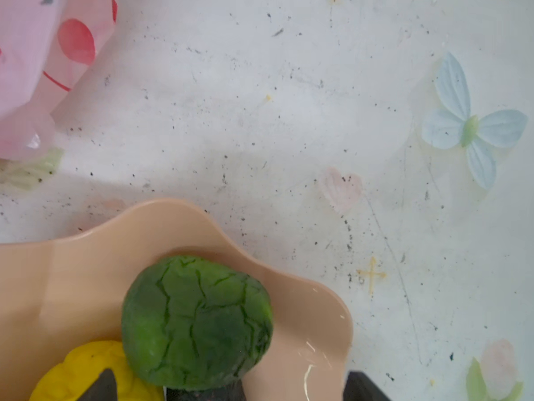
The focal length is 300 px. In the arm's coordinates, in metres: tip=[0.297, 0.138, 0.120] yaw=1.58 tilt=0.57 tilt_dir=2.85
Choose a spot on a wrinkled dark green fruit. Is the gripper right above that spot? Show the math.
Wrinkled dark green fruit: at (197, 311)
Spot straight below the gripper: (215, 358)
Gap right in the picture ≈ -0.007 m
Gap up in the picture ≈ 0.017 m
Picture right, in the arm's axes = (cos(yaw), sin(yaw)) = (cos(1.58), sin(1.58)) = (-0.009, 1.000)
Picture up, in the arm's axes = (-sin(yaw), cos(yaw)) = (-1.000, -0.009)
Move = gap right × picture right + gap up × picture up = -0.007 × (-0.009, 1.000) + 0.017 × (-1.000, -0.009) = (-0.017, -0.007) m
Goal = tip + move = (0.297, 0.138) + (-0.017, -0.007) = (0.280, 0.131) m
Distance to move = √((-0.017)² + (-0.007)²) = 0.018 m
Lined up (within 0.02 m)? 0.018 < 0.02, so yes
